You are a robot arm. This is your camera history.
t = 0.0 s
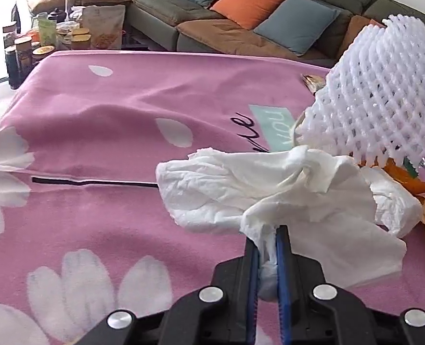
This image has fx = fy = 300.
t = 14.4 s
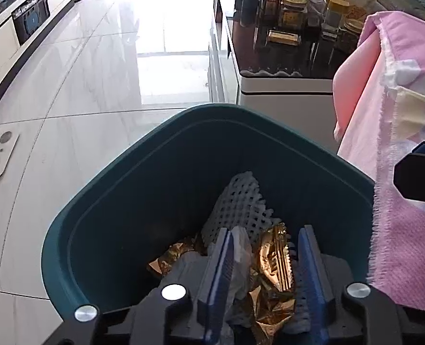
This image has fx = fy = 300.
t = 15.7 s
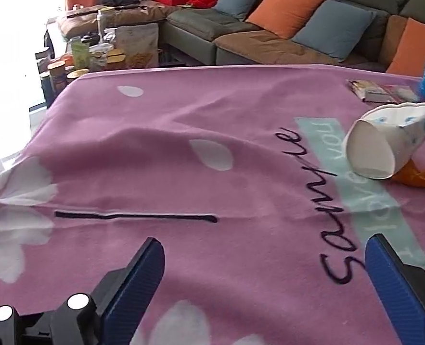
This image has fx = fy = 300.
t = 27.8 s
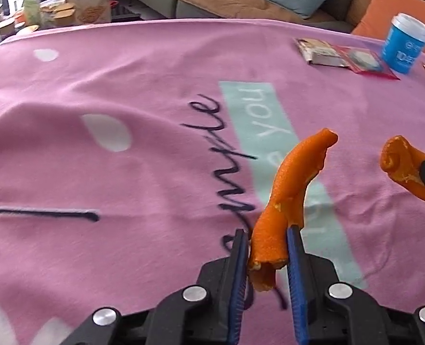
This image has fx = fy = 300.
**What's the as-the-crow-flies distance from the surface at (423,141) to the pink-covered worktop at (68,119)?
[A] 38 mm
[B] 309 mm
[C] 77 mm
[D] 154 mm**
[B] 309 mm

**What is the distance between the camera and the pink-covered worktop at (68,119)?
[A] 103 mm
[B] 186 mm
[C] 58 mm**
[B] 186 mm

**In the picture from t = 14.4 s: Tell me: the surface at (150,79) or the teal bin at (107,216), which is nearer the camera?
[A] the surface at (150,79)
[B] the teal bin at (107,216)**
[B] the teal bin at (107,216)

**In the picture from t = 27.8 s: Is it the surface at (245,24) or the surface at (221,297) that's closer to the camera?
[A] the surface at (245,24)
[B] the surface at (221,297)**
[B] the surface at (221,297)

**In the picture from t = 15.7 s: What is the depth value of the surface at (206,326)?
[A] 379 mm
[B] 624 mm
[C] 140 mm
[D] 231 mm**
[C] 140 mm

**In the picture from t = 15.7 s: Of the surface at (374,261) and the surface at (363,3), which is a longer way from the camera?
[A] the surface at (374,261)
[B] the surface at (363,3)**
[B] the surface at (363,3)

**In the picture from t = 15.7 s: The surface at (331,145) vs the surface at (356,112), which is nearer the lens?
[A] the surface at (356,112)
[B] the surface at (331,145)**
[B] the surface at (331,145)

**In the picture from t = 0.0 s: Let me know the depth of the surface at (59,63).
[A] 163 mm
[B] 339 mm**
[B] 339 mm

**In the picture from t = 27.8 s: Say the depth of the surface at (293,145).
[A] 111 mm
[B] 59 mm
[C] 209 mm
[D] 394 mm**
[C] 209 mm

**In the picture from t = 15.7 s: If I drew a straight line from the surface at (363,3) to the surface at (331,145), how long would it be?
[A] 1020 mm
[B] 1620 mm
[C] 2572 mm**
[B] 1620 mm

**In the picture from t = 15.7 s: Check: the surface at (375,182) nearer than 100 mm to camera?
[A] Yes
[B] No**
[B] No

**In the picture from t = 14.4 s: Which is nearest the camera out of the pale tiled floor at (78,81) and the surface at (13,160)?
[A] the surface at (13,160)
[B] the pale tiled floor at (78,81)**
[A] the surface at (13,160)

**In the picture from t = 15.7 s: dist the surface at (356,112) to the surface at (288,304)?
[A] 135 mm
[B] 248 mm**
[B] 248 mm

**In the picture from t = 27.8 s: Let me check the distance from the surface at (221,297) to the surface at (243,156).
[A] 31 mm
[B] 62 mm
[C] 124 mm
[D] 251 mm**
[C] 124 mm

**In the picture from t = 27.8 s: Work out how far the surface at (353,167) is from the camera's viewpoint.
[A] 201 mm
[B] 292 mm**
[A] 201 mm

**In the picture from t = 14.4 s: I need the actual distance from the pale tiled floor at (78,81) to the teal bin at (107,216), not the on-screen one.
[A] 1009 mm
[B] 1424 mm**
[B] 1424 mm

